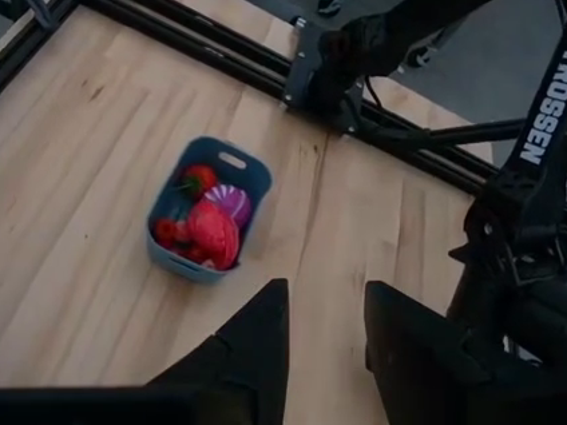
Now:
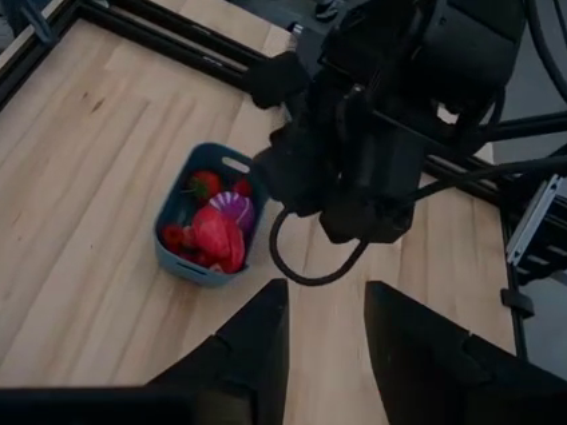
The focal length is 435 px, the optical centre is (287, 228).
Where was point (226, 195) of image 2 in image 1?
[222, 189]
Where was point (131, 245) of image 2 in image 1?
[128, 234]
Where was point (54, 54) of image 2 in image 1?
[53, 39]
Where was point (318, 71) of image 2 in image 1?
[320, 64]
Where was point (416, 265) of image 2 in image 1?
[412, 262]
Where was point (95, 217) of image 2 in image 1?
[92, 205]
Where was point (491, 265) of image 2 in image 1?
hidden
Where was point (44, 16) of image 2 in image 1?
[45, 1]
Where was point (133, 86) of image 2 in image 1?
[132, 74]
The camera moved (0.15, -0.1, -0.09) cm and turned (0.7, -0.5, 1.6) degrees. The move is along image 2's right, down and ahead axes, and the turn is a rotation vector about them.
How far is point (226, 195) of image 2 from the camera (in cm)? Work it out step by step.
Match in image 1: (222, 189)
Lens distortion: small
With the camera's turn undone = (222, 189) rotated by (-0.7, 0.5, -1.6) degrees = (225, 196)
Shift in x = 225 - 226 = -1 px, too small to triangulate
Depth by eye: about 48.6 cm
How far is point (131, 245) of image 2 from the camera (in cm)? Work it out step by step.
Match in image 1: (128, 234)
Lens distortion: small
With the camera's turn undone = (128, 234) rotated by (-0.7, 0.5, -1.6) degrees = (133, 244)
Shift in x = 133 - 131 = 2 px, too small to triangulate
Depth by eye: about 46.8 cm
